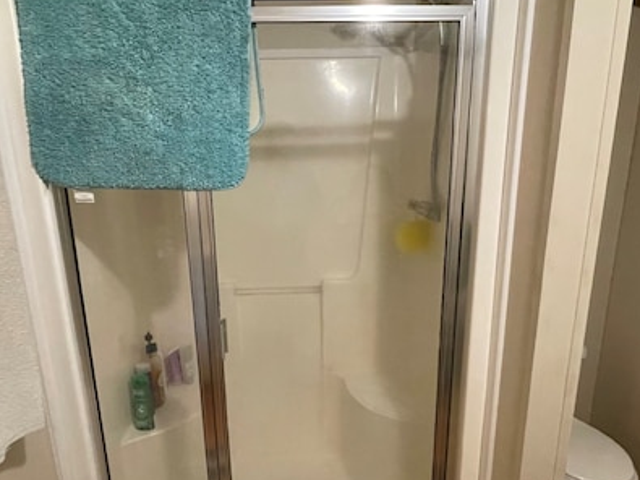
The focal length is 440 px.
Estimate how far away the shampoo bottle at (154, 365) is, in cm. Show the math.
Edges: (148, 331), (163, 405)
Real size ≈ 28.5 cm
Size in the image = sqrt((163 - 148)^2 + (405 - 331)^2) = 76 px
Depth = focal length * real size / size in the image = 440 * 28.5 / 76 = 165.0 cm
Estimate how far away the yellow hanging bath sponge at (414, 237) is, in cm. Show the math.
Edges: (394, 235), (434, 235)
Real size ≈ 16.0 cm
Size in the image = 434 - 394 = 40 px
Depth = focal length * real size / size in the image = 440 * 16.0 / 40 = 176.0 cm
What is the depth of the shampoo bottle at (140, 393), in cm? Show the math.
Edges: (139, 363), (144, 431)
Real size ≈ 24.1 cm
Size in the image = sqrt((144 - 139)^2 + (431 - 363)^2) = 68 px
Depth = focal length * real size / size in the image = 440 * 24.1 / 68 = 155.9 cm
